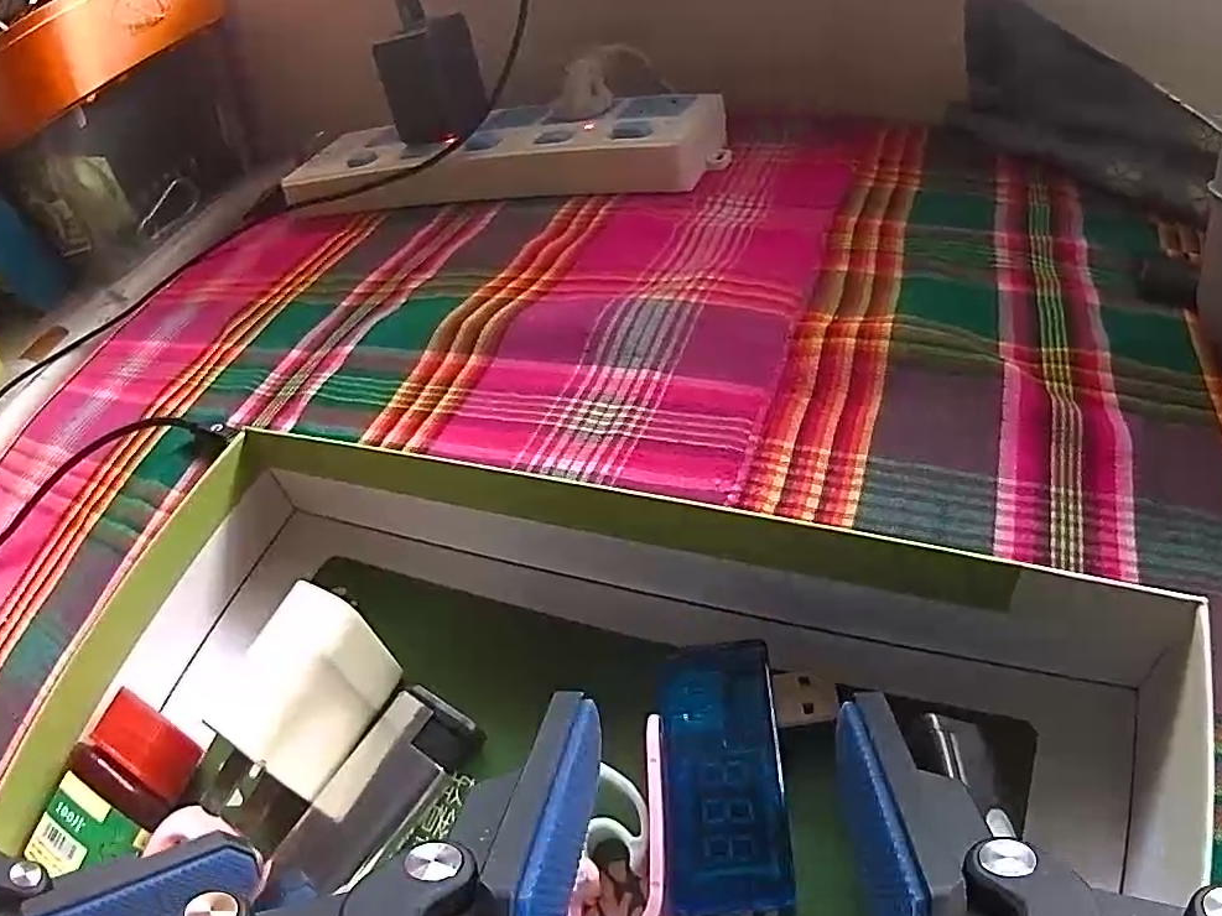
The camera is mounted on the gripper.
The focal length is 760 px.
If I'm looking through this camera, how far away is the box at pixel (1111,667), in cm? 13.9 cm
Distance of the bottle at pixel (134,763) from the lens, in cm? 13.0 cm
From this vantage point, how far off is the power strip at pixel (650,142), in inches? 12.2 in
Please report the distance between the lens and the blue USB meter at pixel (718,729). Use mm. 136 mm
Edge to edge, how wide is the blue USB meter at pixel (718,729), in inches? 0.8 in
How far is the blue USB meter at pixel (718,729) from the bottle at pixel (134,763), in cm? 13.4 cm
